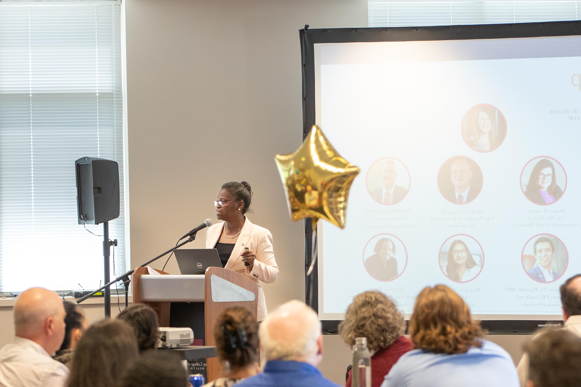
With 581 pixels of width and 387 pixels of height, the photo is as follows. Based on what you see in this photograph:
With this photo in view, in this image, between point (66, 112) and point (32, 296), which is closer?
point (32, 296)

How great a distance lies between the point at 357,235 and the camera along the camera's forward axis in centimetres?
1341

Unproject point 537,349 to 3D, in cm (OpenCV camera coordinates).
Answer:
(66, 42, 461)

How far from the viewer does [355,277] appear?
13.4m

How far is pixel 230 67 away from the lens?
605 inches

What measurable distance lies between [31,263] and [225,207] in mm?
3370

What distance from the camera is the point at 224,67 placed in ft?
50.3

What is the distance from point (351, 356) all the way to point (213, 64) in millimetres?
2854

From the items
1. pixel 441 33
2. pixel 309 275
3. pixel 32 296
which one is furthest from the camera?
pixel 441 33

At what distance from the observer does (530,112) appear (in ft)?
43.1

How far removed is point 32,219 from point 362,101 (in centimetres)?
345

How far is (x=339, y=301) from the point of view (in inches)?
528

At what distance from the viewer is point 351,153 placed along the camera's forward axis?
13486mm

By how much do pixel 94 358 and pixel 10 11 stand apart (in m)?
10.3

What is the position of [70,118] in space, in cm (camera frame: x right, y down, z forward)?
(-193, -66, 1534)

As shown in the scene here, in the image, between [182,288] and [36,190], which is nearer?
[182,288]

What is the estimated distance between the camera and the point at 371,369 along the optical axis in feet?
26.2

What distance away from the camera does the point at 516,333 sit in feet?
42.6

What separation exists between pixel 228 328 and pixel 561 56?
7.40m

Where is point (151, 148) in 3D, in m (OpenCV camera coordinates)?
(-1.21, -0.39, 15.08)

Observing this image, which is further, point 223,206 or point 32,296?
point 223,206

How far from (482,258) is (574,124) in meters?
1.23

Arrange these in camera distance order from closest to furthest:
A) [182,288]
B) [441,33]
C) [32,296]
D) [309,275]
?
[32,296]
[309,275]
[182,288]
[441,33]
